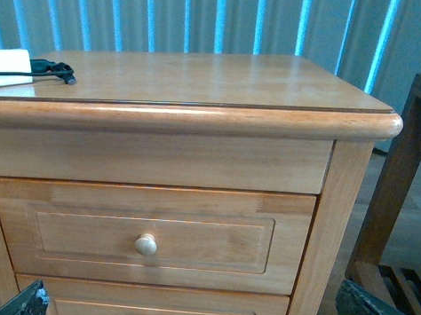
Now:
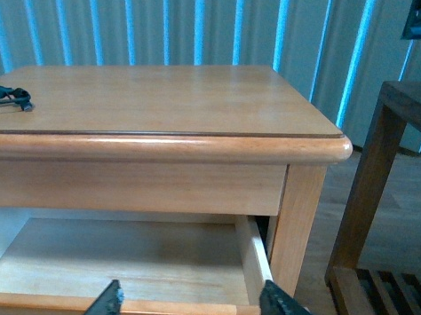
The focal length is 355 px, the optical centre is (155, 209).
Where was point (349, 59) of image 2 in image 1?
[370, 60]
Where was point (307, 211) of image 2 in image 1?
[350, 190]
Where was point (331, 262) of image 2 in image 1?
[353, 258]
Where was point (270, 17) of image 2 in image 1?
[292, 16]
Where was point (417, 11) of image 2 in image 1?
out of view
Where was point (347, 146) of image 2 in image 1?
[397, 123]
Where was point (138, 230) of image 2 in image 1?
hidden
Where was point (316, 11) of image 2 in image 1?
[339, 11]
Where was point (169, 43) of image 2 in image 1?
[189, 40]
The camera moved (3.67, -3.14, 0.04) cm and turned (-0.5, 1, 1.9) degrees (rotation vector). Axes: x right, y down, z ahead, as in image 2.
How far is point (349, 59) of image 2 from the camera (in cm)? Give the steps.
In image 1: (370, 60)
Lens distortion: small
Without the rotation = (370, 60) rotated by (0.5, -1, -1.9) degrees = (357, 51)
Parallax in x = 357 − 349 = 8 px, too small to triangulate
Depth ≈ 141.8 cm
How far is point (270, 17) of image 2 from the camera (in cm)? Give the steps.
In image 1: (292, 16)
Lens distortion: small
Without the rotation = (292, 16) rotated by (0.5, -1, -1.9) degrees = (279, 9)
Parallax in x = 279 − 270 = 9 px, too small to triangulate
Depth ≈ 136.8 cm
